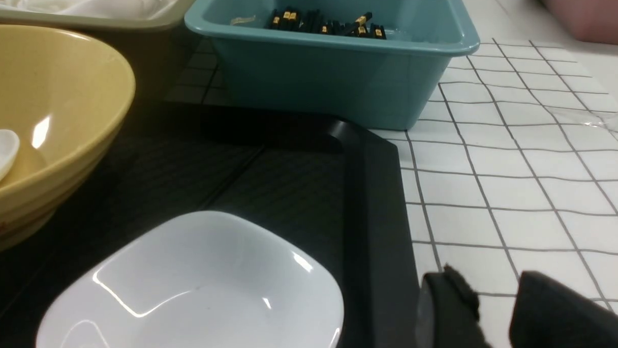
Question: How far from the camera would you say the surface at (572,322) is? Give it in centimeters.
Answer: 8.7cm

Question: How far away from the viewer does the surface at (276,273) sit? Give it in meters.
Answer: 0.251m

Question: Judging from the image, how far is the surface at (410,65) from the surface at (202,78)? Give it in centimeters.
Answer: 23.0cm

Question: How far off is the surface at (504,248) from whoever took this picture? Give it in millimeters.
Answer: 313mm

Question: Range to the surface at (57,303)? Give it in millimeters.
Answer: 220mm

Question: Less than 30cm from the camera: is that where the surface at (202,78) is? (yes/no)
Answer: No

